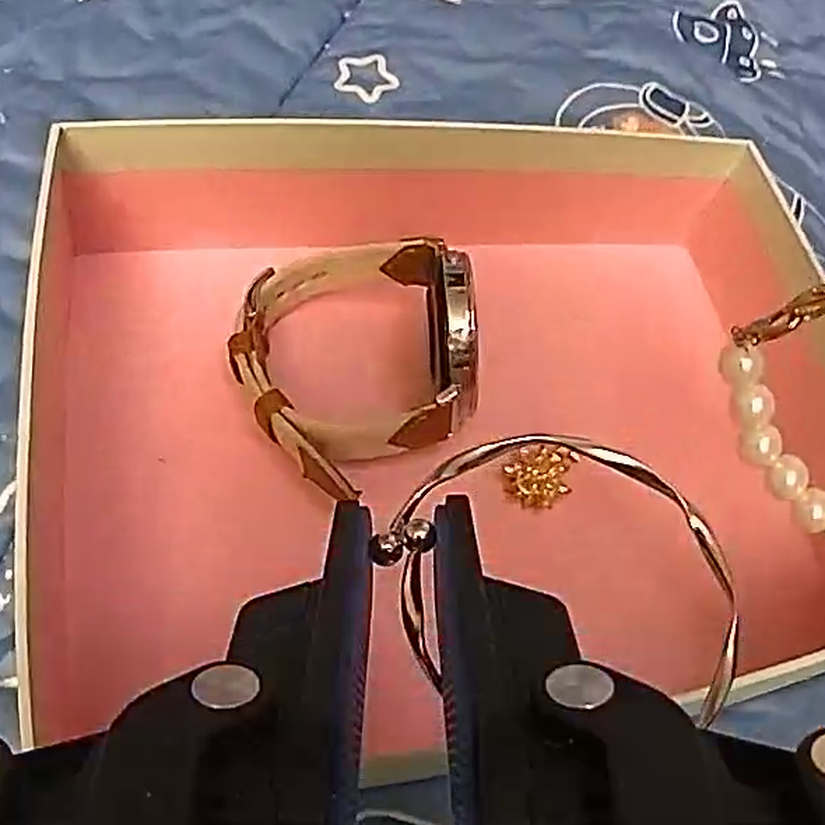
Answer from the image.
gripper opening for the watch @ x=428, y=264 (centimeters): 5.5
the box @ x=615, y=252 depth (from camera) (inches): 10.8
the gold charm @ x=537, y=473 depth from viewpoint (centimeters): 21.7
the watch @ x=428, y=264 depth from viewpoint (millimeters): 223
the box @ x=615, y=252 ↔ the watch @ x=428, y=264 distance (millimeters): 81
